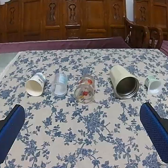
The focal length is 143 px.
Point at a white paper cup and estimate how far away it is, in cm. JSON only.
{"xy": [35, 84], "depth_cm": 49.7}
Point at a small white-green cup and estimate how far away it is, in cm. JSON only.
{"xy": [153, 85], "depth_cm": 49.8}
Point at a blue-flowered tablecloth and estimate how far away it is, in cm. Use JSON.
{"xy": [83, 127], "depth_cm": 38.3}
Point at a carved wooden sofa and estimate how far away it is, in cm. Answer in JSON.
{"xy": [59, 22], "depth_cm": 150.3}
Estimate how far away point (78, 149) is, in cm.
31.6
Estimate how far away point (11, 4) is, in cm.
143.2
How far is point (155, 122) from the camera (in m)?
0.085
